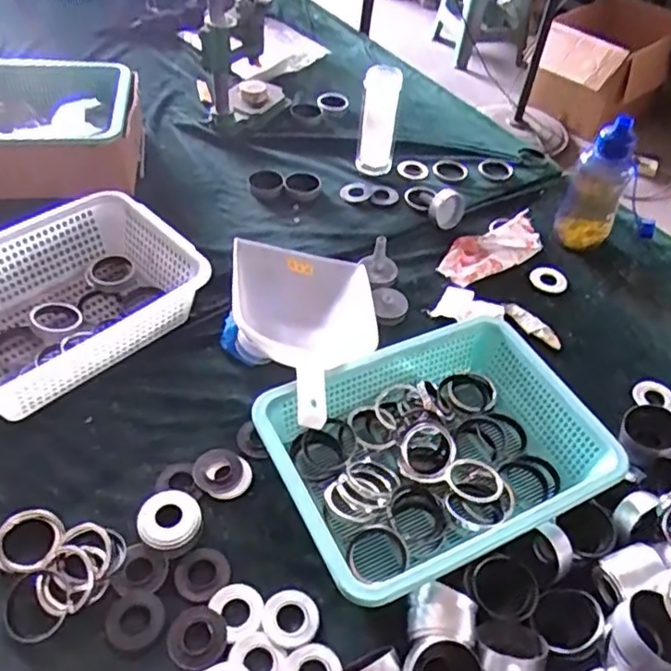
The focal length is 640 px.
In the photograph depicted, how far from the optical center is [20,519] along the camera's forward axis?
2.321 ft

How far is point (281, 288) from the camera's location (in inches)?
38.92

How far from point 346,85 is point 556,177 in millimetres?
504

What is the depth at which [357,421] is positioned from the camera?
824mm

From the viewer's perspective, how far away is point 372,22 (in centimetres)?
248.2

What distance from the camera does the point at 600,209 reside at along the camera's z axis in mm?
1003

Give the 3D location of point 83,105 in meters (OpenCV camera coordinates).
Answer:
(-0.380, -0.346, 0.970)

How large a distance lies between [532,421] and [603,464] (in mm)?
119

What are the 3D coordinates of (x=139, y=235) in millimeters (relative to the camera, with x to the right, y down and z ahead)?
(-290, -148, 951)

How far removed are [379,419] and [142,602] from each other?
34.5 cm

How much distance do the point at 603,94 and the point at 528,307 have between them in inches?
57.10

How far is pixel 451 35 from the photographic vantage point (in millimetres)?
2461

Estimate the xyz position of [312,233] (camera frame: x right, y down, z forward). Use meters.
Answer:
(-0.038, -0.170, 1.073)

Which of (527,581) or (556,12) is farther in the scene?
(556,12)

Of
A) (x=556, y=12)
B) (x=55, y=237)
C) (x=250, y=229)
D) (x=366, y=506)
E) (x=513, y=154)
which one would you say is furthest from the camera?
(x=556, y=12)

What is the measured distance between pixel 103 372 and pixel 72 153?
1.271 ft

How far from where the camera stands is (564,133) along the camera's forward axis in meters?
2.279

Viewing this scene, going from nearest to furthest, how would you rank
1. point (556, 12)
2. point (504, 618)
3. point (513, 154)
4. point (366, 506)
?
1. point (504, 618)
2. point (366, 506)
3. point (513, 154)
4. point (556, 12)

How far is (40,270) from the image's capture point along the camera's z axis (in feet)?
3.141

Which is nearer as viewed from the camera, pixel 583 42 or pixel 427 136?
pixel 427 136

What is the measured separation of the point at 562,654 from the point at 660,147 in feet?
6.609

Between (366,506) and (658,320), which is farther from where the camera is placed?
(658,320)

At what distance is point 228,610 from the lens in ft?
2.210
